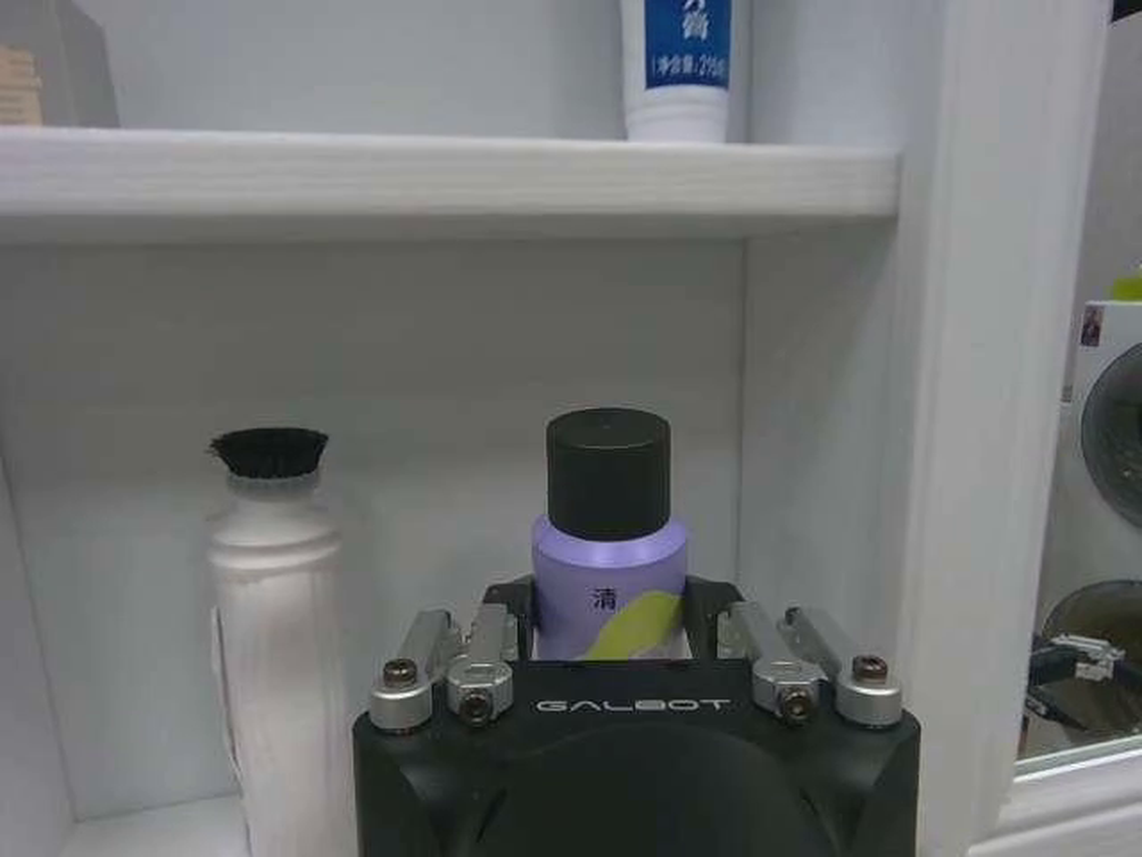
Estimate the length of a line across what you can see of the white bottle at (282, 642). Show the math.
True size ~ 3.4 cm
Edge pixels: (221, 646), (340, 640)
Apparent size = sqrt((340 - 221)**2 + (646 - 640)**2) = 119 px
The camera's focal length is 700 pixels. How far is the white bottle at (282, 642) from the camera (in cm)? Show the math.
Distance from the camera = focal length * true size / apparent size = 700 * 3.4 / 119 = 20.0 cm
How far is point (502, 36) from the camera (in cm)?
23.7
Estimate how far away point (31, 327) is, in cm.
22.3
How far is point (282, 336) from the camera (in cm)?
24.3
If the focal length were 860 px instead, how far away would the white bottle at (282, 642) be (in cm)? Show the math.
Distance from the camera = focal length * true size / apparent size = 860 * 3.4 / 119 = 24.6 cm
